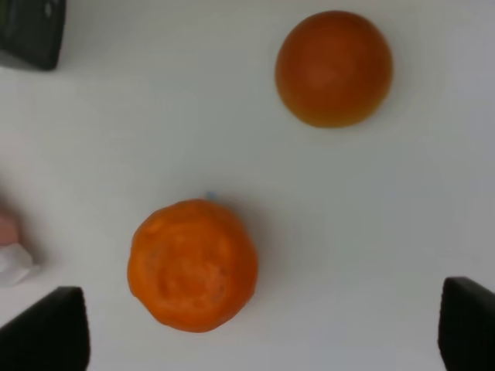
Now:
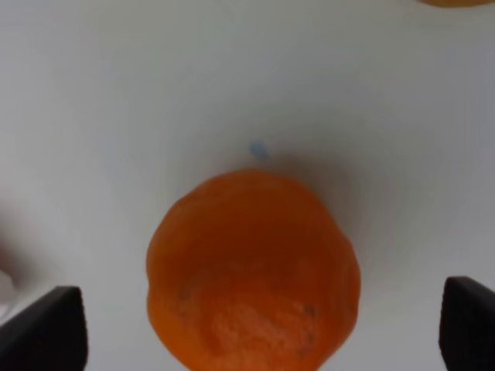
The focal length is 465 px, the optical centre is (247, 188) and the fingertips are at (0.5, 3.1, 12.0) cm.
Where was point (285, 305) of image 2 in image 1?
[209, 267]
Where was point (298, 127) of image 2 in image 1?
[234, 183]
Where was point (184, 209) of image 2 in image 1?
[160, 212]
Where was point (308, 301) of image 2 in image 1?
[223, 266]
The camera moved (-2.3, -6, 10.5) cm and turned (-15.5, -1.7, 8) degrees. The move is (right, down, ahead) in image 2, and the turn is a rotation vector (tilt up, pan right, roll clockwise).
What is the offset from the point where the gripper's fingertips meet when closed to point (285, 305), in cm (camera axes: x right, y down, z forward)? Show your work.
In image 1: (209, 267)
Lens distortion: small
Without the rotation = (209, 267) rotated by (15.5, 1.7, -8) degrees = (226, 144)
Shift in y = 144 − 305 = -161 px
Pixels from centre = 144 − 188 = -44 px
Depth = (focal length × move down − pixels from centre × move ahead) ÷ shift = (465 × (-6) − (-44) × 10.5) ÷ (-161) = (-2790 − (-462)) ÷ (-161) = -2328 ÷ (-161) = 14.5 cm
Right of the camera = (x − centre x) × depth ÷ focal length = (285 − 247) × 14.5 ÷ 465 = 1.2 cm
Down from the camera = (y − centre y) × depth ÷ focal length = (305 − 188) × 14.5 ÷ 465 = 3.6 cm
From the fingertips = (right, down, depth) − fingertips = (1.2, 3.6, 14.5) − (0.5, 3.1, 12.0) = (0.7, 0.5, 2.5) cm
Between the fingers? no
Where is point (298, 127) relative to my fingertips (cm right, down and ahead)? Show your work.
In image 1: (234, 183)
Lens distortion: small
Without the rotation = (234, 183) rotated by (15.5, 1.7, -8) degrees = (238, 55)
Shift in y = 55 − 127 = -72 px
Pixels from centre = 55 − 188 = -133 px
Depth = (focal length × move down − pixels from centre × move ahead) ÷ shift = (465 × (-6) − (-133) × 10.5) ÷ (-72) = (-2790 − (-1396.5)) ÷ (-72) = -1393.5 ÷ (-72) = 19.4 cm
Right of the camera = (x − centre x) × depth ÷ focal length = (298 − 247) × 19.4 ÷ 465 = 2.1 cm
Down from the camera = (y − centre y) × depth ÷ focal length = (127 − 188) × 19.4 ÷ 465 = -2.5 cm
From the fingertips = (right, down, depth) − fingertips = (2.1, -2.5, 19.4) − (0.5, 3.1, 12.0) = (1.6, -5.6, 7.4) cm
Between the fingers? no
